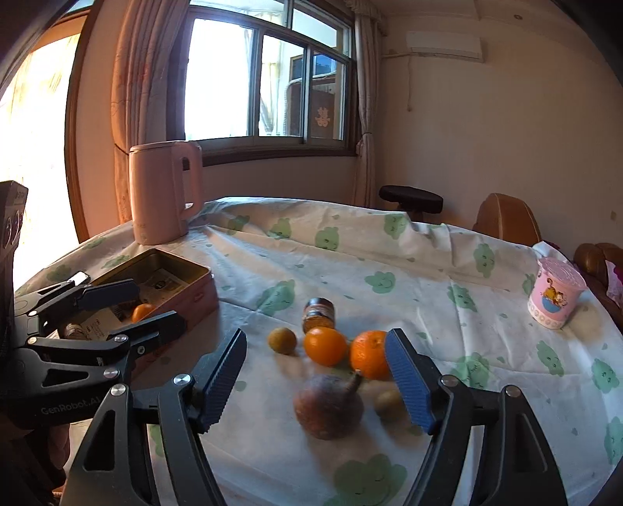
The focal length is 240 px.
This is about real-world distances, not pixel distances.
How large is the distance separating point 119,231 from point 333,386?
58.7 centimetres

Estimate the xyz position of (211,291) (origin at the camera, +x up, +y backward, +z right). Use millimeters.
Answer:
(-27, -257, -119)

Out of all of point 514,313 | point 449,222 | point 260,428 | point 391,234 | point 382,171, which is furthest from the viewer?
point 382,171

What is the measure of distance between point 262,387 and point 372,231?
316mm

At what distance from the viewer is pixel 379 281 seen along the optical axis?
1.110 ft

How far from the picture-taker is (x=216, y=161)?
1165mm

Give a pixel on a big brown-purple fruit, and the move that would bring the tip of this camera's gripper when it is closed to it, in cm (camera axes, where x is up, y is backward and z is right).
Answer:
(329, 407), offset (-5.0, -0.1, 0.8)

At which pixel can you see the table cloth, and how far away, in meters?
(428,280), 0.341 meters

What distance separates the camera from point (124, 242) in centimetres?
42.3

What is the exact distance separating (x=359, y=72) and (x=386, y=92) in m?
0.456

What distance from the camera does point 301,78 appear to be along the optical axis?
1480mm

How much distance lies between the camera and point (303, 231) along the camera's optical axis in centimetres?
43.4

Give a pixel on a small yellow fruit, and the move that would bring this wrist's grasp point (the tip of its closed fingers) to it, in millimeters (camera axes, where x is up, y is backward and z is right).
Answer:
(283, 339), offset (-29, -83, -29)

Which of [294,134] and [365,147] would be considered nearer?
[294,134]

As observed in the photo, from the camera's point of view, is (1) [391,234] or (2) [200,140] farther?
(2) [200,140]

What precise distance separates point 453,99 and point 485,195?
3.339ft

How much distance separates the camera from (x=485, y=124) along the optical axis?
4.967ft

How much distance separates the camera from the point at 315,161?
180.4 centimetres

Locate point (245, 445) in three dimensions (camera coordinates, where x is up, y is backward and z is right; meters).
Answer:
(-0.128, -0.133, -0.050)

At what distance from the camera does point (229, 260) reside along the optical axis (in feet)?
1.234

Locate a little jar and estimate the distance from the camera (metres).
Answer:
(319, 313), 0.226 metres
